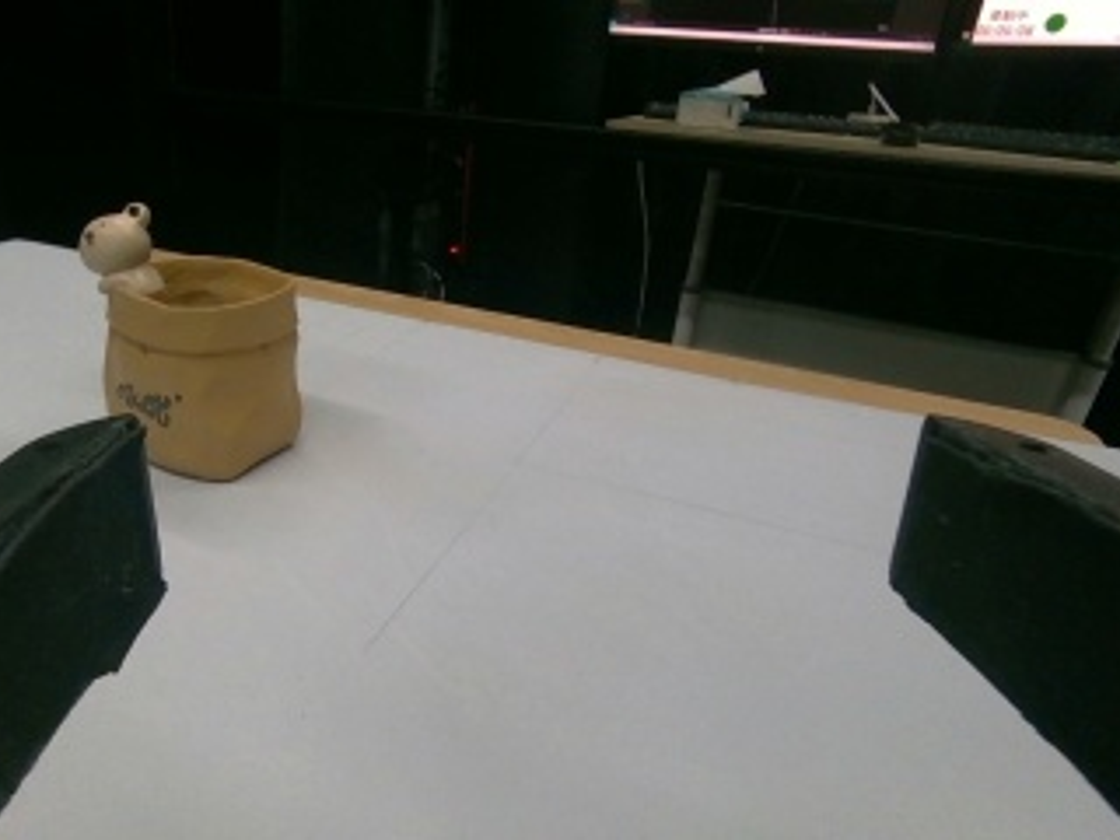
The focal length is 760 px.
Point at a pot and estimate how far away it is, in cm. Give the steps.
Position in the image: (197, 369)
Edges: (106, 369), (295, 369)
Size in pixels = 295 − 106 = 189 px
Physical size ≈ 7.7 cm
Depth = focal length × physical size ÷ size in pixels = 760 × 7.7 ÷ 189 = 31.0 cm
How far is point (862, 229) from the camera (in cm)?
164.0
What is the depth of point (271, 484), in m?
0.321
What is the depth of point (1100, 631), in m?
0.067
